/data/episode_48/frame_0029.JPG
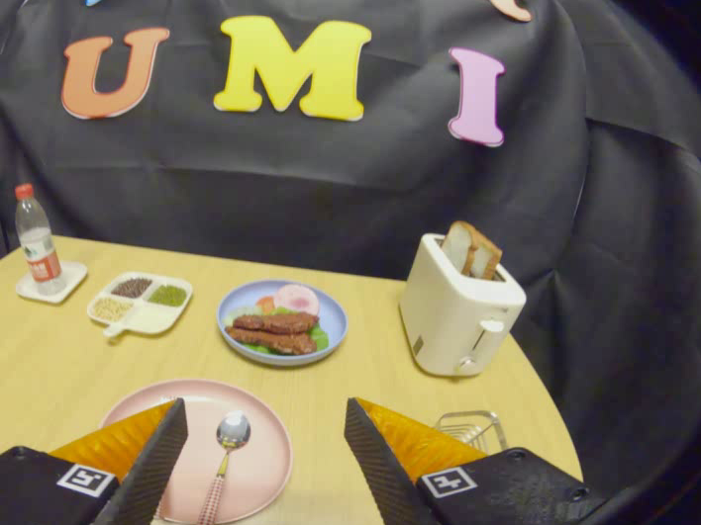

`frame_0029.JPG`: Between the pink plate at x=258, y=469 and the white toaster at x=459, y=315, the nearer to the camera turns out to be the pink plate.
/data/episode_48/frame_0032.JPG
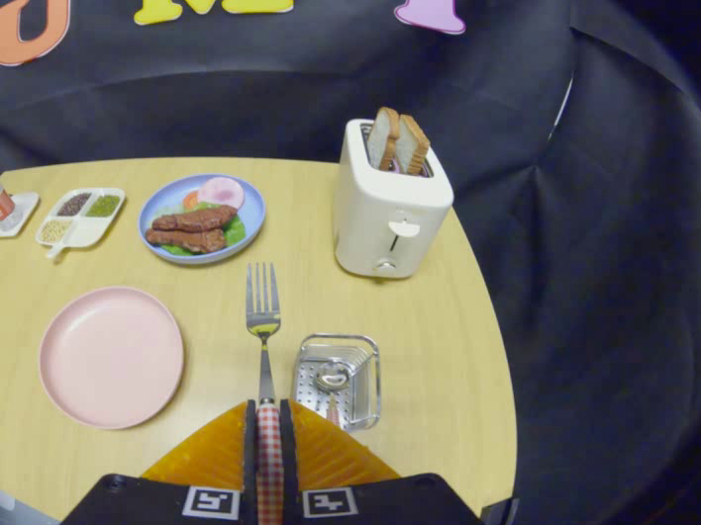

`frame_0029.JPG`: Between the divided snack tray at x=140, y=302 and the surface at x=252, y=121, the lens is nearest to the divided snack tray at x=140, y=302.
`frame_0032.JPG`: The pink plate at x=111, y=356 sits 0.289 metres from the camera.
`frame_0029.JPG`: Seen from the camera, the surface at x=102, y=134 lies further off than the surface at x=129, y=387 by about 0.259 metres.
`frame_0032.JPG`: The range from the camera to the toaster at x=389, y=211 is 0.361 metres.
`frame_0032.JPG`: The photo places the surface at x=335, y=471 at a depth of 0.079 metres.
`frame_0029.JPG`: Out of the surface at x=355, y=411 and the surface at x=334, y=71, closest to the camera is the surface at x=355, y=411.
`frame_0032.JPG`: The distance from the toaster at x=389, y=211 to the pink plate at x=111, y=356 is 0.391 metres.
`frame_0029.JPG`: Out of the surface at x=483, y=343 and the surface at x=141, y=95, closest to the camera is the surface at x=483, y=343.
